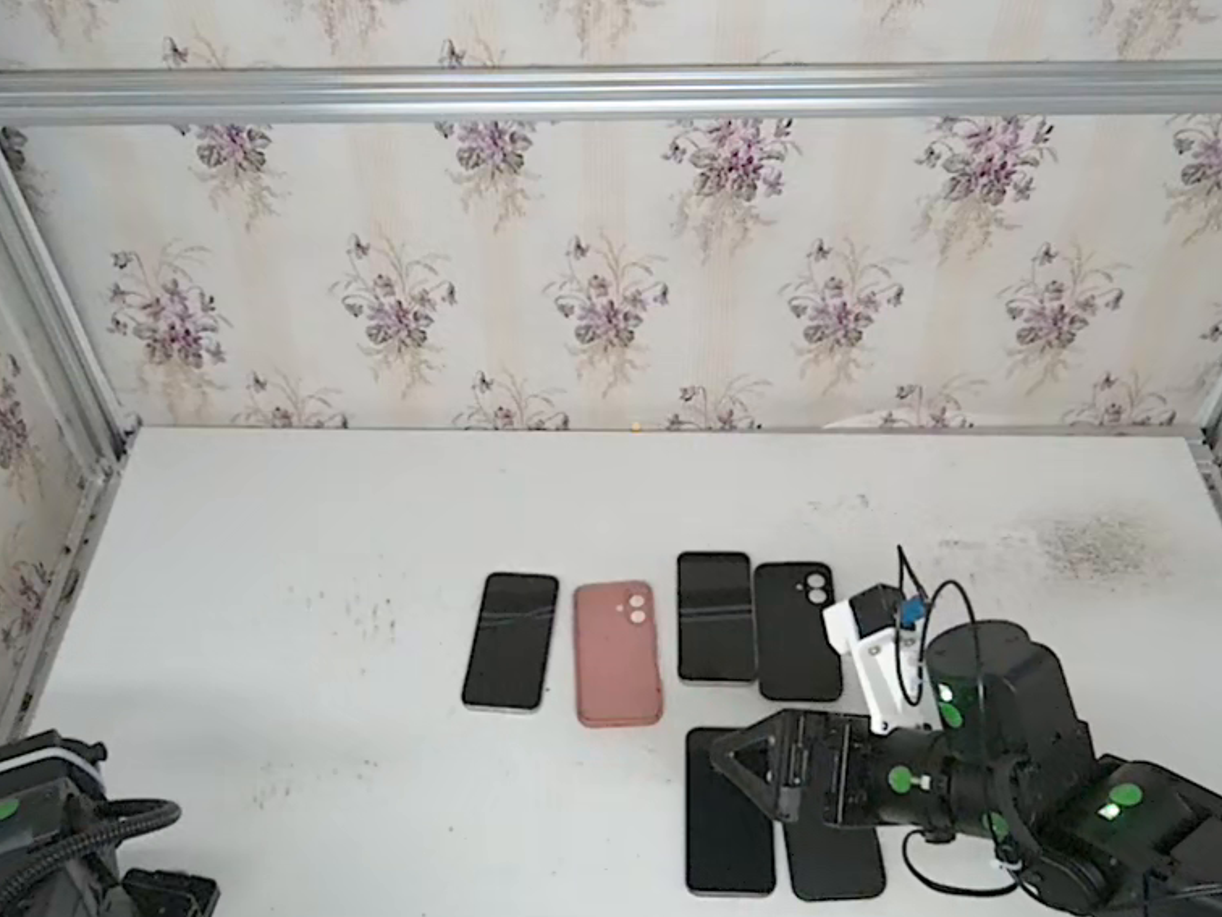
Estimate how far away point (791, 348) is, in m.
1.23
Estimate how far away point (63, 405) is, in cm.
118.7
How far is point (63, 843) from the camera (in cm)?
54.9
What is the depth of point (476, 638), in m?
1.06
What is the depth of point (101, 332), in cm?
118.9
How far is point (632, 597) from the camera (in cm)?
110.4
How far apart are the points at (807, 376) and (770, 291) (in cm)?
10.9
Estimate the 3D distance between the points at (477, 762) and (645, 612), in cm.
21.2
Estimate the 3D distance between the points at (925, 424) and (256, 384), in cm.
71.5
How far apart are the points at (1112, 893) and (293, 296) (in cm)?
92.5
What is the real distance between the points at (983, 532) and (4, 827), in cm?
88.9
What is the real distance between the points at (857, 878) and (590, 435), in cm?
55.5
